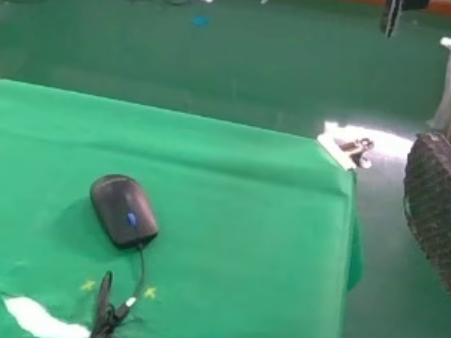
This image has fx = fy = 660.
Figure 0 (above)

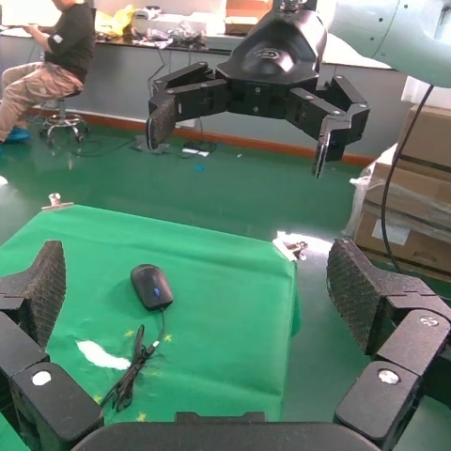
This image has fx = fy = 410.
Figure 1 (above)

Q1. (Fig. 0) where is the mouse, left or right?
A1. left

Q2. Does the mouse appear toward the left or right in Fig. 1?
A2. left

